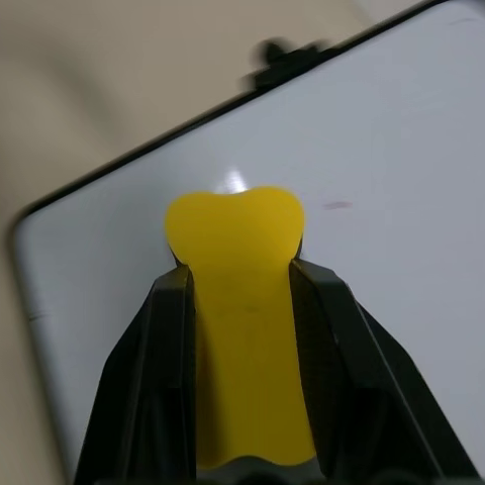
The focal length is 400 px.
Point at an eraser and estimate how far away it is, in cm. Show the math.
Location: (239, 304)
Endpoints: (232, 194), (246, 456)
Apparent size = √((246 - 232)² + (456 - 194)²) = 262 px
Physical size ≈ 6.1 cm
Distance from the camera = focal length · physical size / apparent size = 400 · 6.1 / 262 = 9.3 cm
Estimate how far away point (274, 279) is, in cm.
9.7
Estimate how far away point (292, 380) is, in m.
0.09
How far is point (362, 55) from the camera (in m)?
0.14
